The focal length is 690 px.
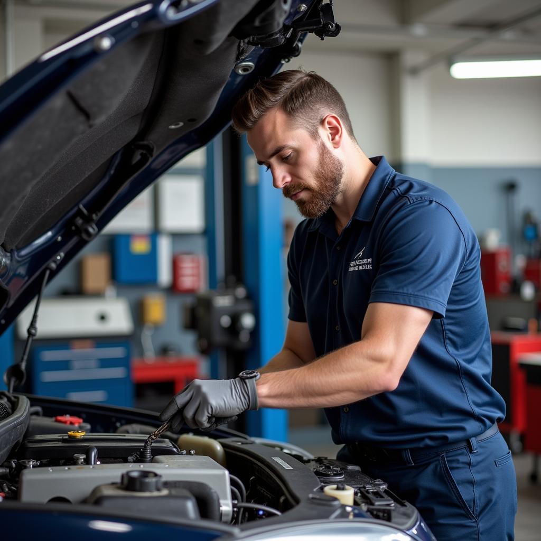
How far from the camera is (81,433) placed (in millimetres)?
1294

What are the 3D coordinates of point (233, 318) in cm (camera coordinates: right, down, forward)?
(-18, 23, 334)

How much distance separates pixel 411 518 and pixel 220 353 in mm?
2525

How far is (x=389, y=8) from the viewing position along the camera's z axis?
19.2ft

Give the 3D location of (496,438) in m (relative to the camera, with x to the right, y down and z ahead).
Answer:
(0.46, 0.34, 1.40)

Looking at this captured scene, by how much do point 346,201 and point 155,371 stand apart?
3.83 m

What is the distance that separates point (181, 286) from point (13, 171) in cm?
474

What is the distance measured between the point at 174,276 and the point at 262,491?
4.53 metres

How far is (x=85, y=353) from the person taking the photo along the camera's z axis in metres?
4.79

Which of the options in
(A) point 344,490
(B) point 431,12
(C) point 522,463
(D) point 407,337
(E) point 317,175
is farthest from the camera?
(B) point 431,12

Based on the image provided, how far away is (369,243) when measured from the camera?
4.61 feet

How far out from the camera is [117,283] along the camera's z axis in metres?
5.52

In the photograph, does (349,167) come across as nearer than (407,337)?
No

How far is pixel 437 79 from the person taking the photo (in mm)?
6656

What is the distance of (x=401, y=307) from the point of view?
1228 mm

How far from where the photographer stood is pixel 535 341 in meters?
4.79

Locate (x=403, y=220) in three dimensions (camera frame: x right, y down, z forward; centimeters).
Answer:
(25, -9, 132)

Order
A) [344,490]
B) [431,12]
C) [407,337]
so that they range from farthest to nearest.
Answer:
[431,12] > [407,337] > [344,490]

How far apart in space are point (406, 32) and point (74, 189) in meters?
4.55

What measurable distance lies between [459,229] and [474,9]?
15.2ft

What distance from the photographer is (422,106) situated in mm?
6336

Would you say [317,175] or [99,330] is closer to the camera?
[317,175]
